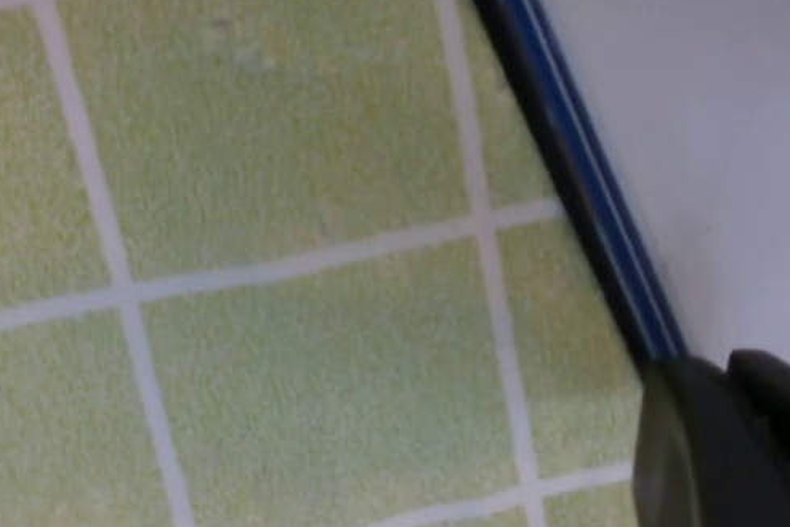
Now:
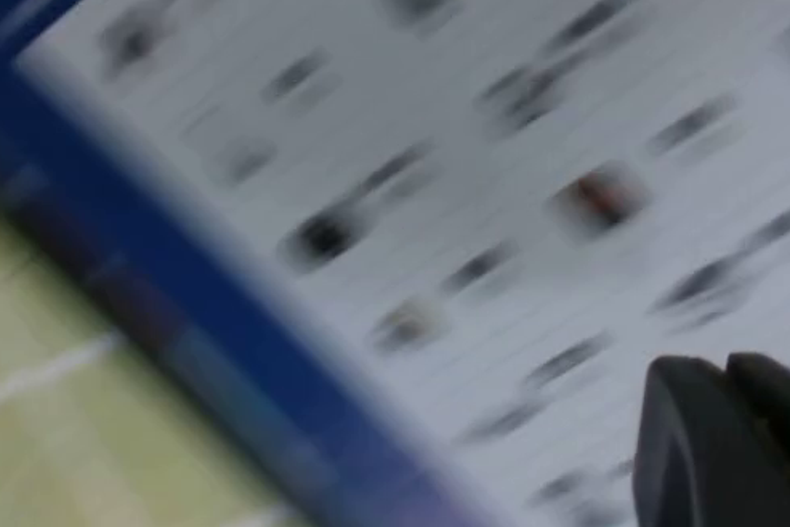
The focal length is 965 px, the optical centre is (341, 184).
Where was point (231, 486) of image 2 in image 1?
hidden
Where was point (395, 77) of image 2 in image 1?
out of view
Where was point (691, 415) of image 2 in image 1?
on the gripper
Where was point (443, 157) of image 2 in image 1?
out of view
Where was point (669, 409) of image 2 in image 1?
on the gripper
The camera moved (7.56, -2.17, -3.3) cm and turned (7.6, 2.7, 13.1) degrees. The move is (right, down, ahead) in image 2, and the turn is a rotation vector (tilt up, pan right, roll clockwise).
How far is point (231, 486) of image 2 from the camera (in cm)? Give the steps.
Match in image 1: hidden, so can't triangulate
Depth by eye ≈ 18.4 cm
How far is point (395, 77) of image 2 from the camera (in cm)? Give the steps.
Match in image 1: out of view, so can't triangulate
Depth by eye ≈ 18.1 cm
